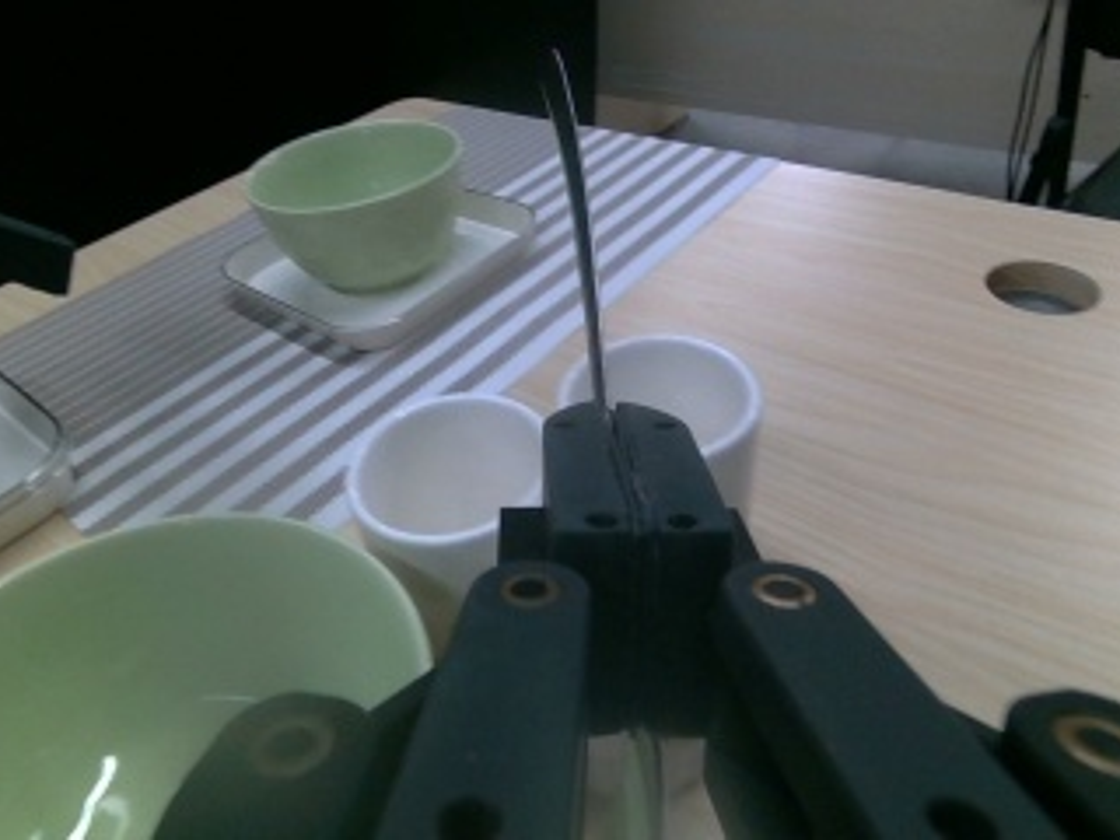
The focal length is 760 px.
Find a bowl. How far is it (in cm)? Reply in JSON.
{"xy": [327, 176], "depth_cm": 46.4}
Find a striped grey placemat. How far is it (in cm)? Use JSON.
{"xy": [215, 404], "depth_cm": 37.7}
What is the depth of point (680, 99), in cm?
172.8
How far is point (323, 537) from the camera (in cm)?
19.6
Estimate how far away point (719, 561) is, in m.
0.079
